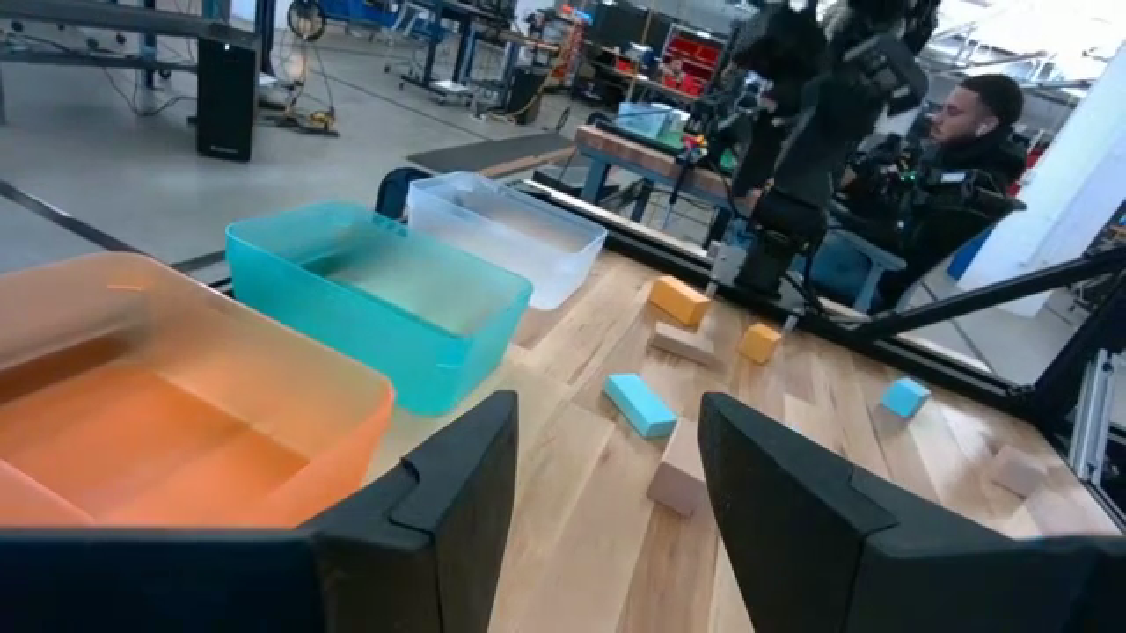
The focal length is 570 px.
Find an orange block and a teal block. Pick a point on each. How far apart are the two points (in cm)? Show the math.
Orange block: at (674, 296), depth ≈ 63.5 cm
Teal block: at (651, 419), depth ≈ 41.7 cm
Difference in the image plane ≈ 11.5 cm
Depth difference = 63.5 - 41.7 = 21.8 cm
Straight-line distance = √(difference in the image plane² + depth difference²) = √(11.5² + 21.8²) = 24.6 cm
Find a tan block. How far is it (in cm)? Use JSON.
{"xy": [1017, 473], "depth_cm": 51.2}
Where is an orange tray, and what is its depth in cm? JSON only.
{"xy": [189, 419], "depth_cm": 30.4}
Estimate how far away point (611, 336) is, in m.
0.54
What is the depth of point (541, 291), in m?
0.54
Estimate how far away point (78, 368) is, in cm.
30.7
